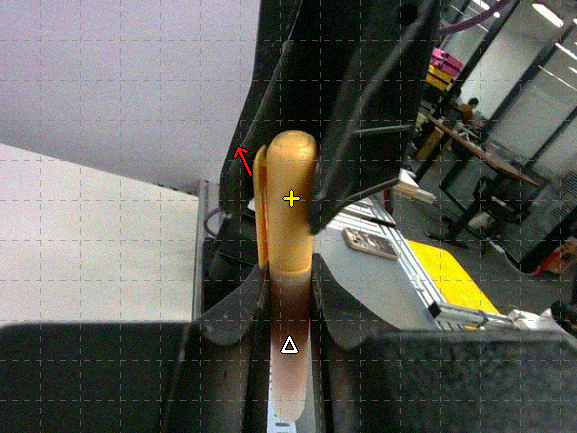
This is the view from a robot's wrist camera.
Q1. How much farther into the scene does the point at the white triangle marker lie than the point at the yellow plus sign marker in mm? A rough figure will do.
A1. Roughly 29mm

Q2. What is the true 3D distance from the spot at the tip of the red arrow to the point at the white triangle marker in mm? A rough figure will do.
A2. Roughly 69mm

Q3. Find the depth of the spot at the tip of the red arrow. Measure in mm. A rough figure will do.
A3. Roughly 106mm

